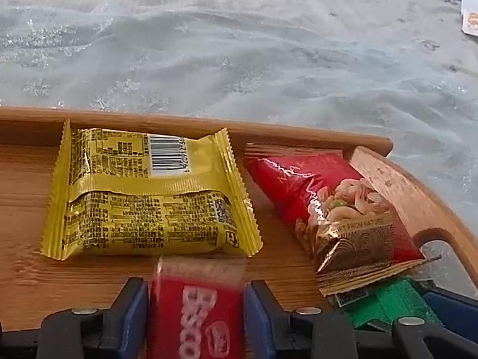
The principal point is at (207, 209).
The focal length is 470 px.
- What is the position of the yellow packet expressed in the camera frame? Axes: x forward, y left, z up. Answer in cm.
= (19.5, 3.2, -0.7)
